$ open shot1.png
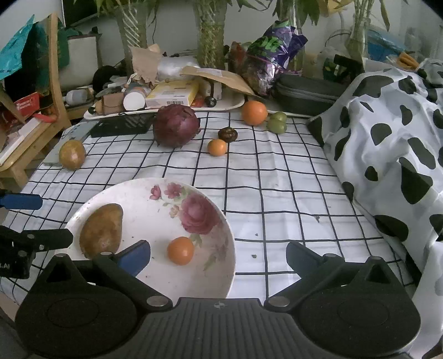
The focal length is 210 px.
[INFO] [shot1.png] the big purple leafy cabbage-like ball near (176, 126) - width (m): 0.079
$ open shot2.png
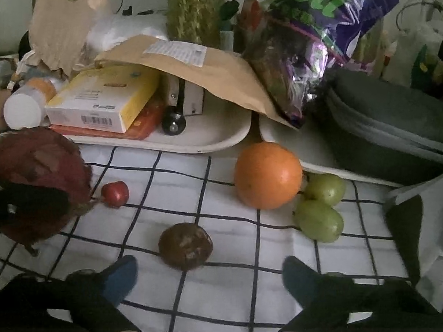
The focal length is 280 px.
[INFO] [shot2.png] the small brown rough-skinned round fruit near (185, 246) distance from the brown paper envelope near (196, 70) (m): 0.152
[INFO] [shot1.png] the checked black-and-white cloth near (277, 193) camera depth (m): 0.273
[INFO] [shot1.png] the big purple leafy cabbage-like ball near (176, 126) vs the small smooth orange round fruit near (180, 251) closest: small smooth orange round fruit
